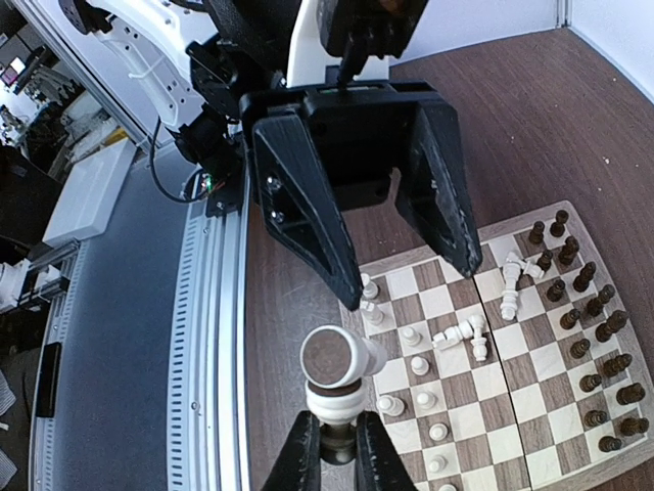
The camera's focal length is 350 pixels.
Input: Kindly provide the distance between pixel <128, 166> and pixel <515, 409>. (Unit: mm)
Output: The actual distance between pixel <128, 166> and pixel <515, 409> is close to 915 mm.
Input: Compute the norm of the vector from pixel <486, 143> to pixel <155, 43>. (Unit: mm)
Output: The distance separating pixel <486, 143> and pixel <155, 43> is roughly 424 mm.
Input: Report the depth value at pixel <166, 453>. (Unit: mm)
Output: From the lens, pixel <166, 453> is about 362 mm away.
Input: Does the camera see pixel <155, 43> from a shorter distance than pixel <291, 20>?
Output: no
Input: What's the camera depth reading for pixel <128, 166> (mm)?
Output: Pixel <128, 166> lies at roughly 762 mm from the camera.
Input: which is nearer, pixel <139, 323> or pixel <515, 409>
Output: Between pixel <139, 323> and pixel <515, 409>, the one more in the foreground is pixel <515, 409>.
Input: What depth does the camera see pixel <486, 143> at (mm)?
Output: Seen from the camera, pixel <486, 143> lies at a depth of 439 mm.
Input: Straight-line distance, pixel <166, 453> to pixel <291, 20> (mm)?
Output: Straight-line distance, pixel <166, 453> to pixel <291, 20>: 488 mm.
